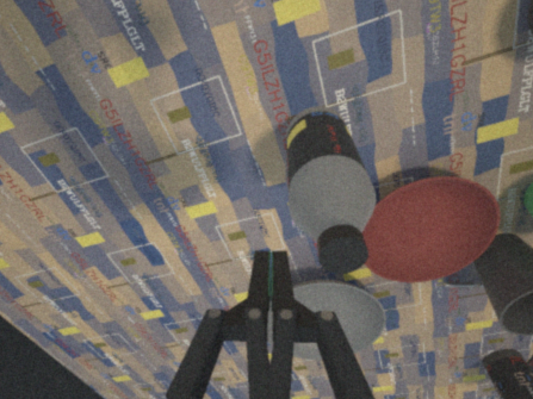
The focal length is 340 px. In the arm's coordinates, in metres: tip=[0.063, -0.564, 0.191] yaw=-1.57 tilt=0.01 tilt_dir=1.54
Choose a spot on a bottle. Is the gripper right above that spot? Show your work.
Bottle: at (328, 188)
Spot straight below the gripper: (274, 108)
Error right in the image ≈ 0.037 m
Error up in the image ≈ -0.006 m
Image right, in the arm's axes = (cos(yaw), sin(yaw)) = (cos(-1.57), sin(-1.57)) = (0.001, -1.000)
Image up, in the arm's axes = (-sin(yaw), cos(yaw)) = (1.000, 0.001)
Move = error right · image right + error up · image up = 0.037 · (0.001, -1.000) + (-0.006) · (1.000, 0.001) = (-0.006, -0.037) m
Target = tip + move = (0.063, -0.564) + (-0.006, -0.037) = (0.057, -0.601) m
Length of the move = √((-0.006)² + (-0.037)²) = 0.037 m
Lined up (within 0.02 m)? 0.037 ≥ 0.02, so no
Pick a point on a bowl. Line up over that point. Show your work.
Bowl: at (431, 229)
Spot straight below the gripper: (274, 108)
Error right in the image ≈ 0.195 m
Error up in the image ≈ -0.143 m
Image right, in the arm's axes = (cos(yaw), sin(yaw)) = (cos(-1.57), sin(-1.57)) = (0.001, -1.000)
Image up, in the arm's axes = (-sin(yaw), cos(yaw)) = (1.000, 0.001)
Move = error right · image right + error up · image up = 0.195 · (0.001, -1.000) + (-0.143) · (1.000, 0.001) = (-0.143, -0.195) m
Target = tip + move = (0.063, -0.564) + (-0.143, -0.195) = (-0.080, -0.759) m
Length of the move = √((-0.143)² + (-0.195)²) = 0.242 m
Lined up before moving (within 0.02 m)? 0.242 ≥ 0.02, so no
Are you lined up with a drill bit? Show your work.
Drill bit: at (463, 285)
Spot straight below the gripper: (274, 108)
Error right in the image ≈ 0.266 m
Error up in the image ≈ -0.238 m
Image right, in the arm's axes = (cos(yaw), sin(yaw)) = (cos(-1.57), sin(-1.57)) = (0.001, -1.000)
Image up, in the arm's axes = (-sin(yaw), cos(yaw)) = (1.000, 0.001)
Move = error right · image right + error up · image up = 0.266 · (0.001, -1.000) + (-0.238) · (1.000, 0.001) = (-0.238, -0.266) m
Target = tip + move = (0.063, -0.564) + (-0.238, -0.266) = (-0.175, -0.830) m
Length of the move = √((-0.238)² + (-0.266)²) = 0.357 m
Lined up (within 0.02 m)? 0.357 ≥ 0.02, so no
